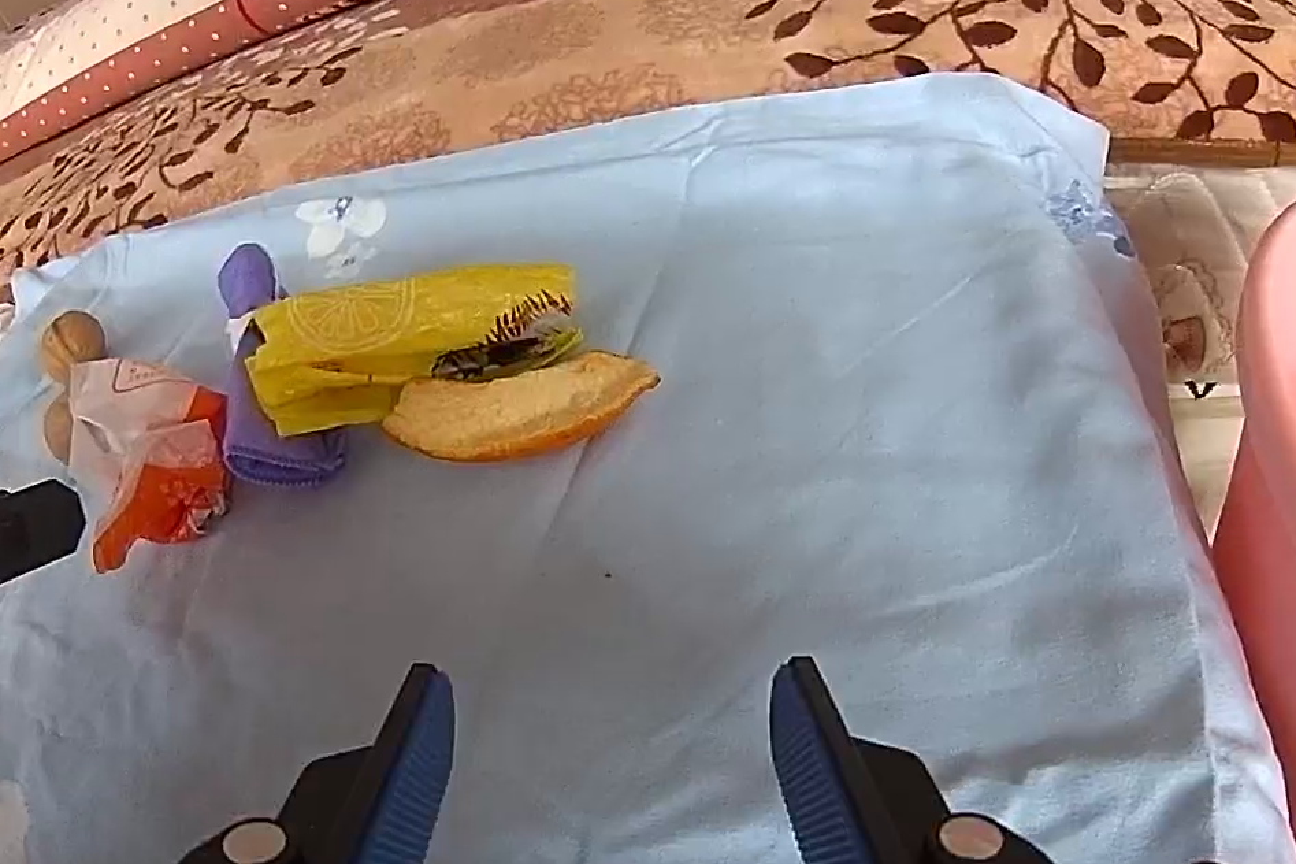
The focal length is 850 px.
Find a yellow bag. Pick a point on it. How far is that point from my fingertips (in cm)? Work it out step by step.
Where the fingertips would meet: at (624, 704), depth ≈ 12.9 cm
Yellow bag: at (331, 360), depth ≈ 21.0 cm
Forward = object depth − fingertip depth = 21.0 − 12.9 = 8.1 cm
Right of the fingertips ≈ -7.5 cm
Down from the fingertips ≈ -6.5 cm
Distance = √(forward² + right² + down²) = √(8.1² + (-7.5)² + (-6.5)²) = 12.8 cm
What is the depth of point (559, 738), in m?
0.16
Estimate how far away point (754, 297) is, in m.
0.24
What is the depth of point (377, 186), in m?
0.34
